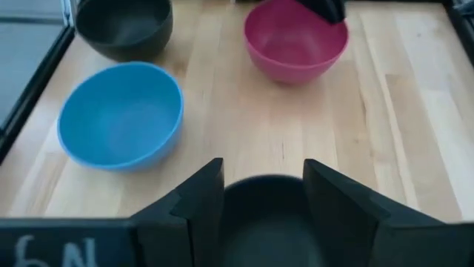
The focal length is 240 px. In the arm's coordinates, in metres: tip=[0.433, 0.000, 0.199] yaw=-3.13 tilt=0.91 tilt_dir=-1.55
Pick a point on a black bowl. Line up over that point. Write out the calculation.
Black bowl: pixel (264, 215)
Spot straight below the gripper: (248, 237)
Gap right in the picture ≈ 0.016 m
Gap up in the picture ≈ 0.020 m
Picture right, in the arm's axes = (cos(yaw), sin(yaw)) = (cos(-3.13), sin(-3.13)) = (-1.000, -0.012)
Picture up, in the arm's axes = (-sin(yaw), cos(yaw)) = (0.012, -1.000)
Move = gap right · picture right + gap up · picture up = 0.016 · (-1.000, -0.012) + 0.020 · (0.012, -1.000) = (-0.016, -0.020) m
New position = tip + move = (0.433, 0.000) + (-0.016, -0.020) = (0.417, -0.020) m
Length of the move = √((-0.016)² + (-0.020)²) = 0.026 m
Lined up already (within 0.02 m)? 0.026 ≥ 0.02, so no
